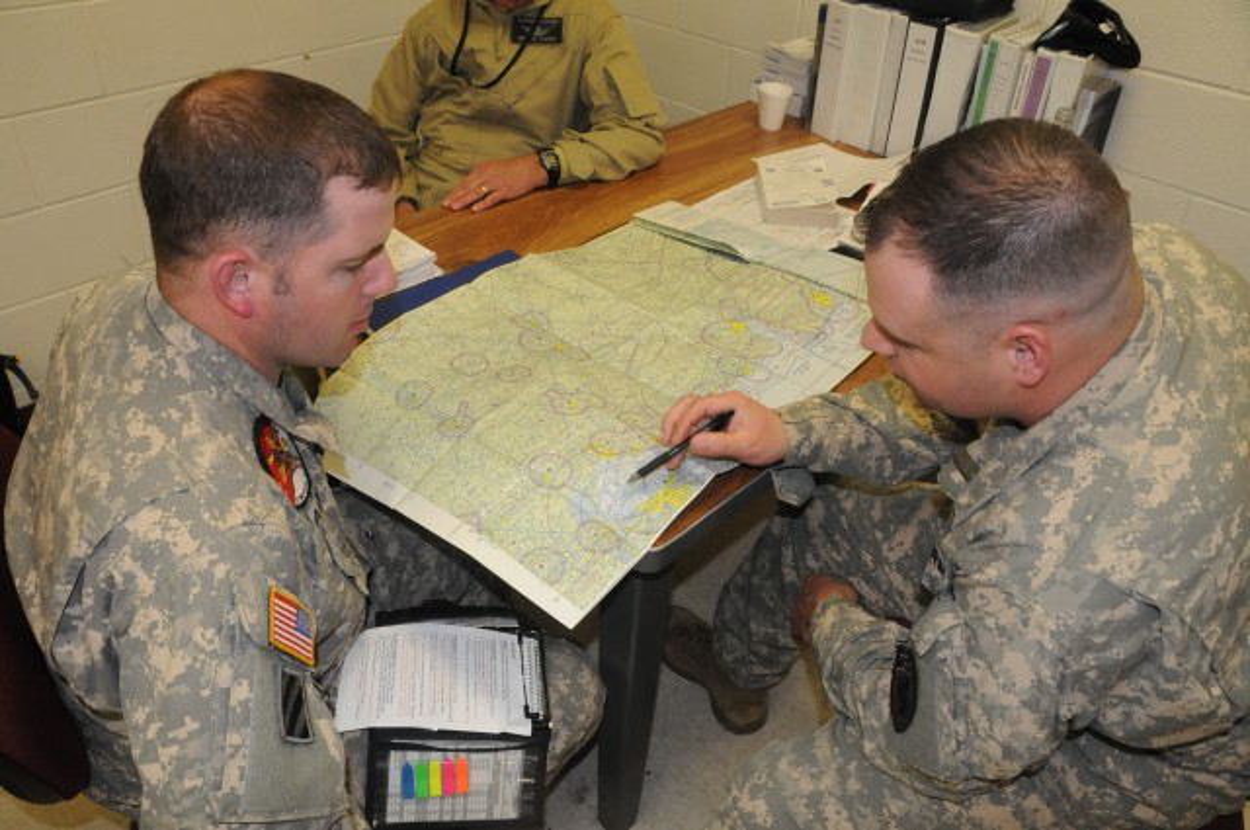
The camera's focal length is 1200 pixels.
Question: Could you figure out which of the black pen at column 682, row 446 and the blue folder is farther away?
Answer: The blue folder.

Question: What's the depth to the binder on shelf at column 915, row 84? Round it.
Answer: Approximately 7 ft.

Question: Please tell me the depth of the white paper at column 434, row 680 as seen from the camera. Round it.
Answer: Approximately 5 ft.

